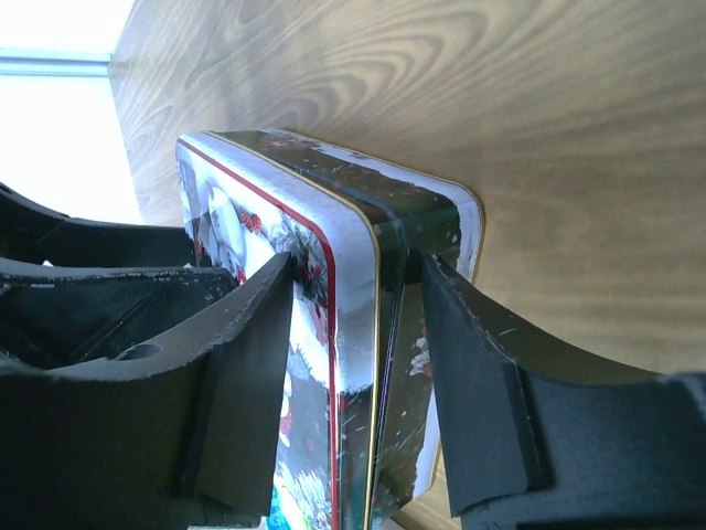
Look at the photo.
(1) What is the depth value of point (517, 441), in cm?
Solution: 6.6 cm
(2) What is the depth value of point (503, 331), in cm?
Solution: 8.6 cm
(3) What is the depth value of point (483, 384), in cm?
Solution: 8.1 cm
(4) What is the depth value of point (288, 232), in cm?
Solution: 14.7 cm
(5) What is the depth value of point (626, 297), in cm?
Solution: 13.0 cm
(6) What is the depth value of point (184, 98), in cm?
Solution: 41.5 cm
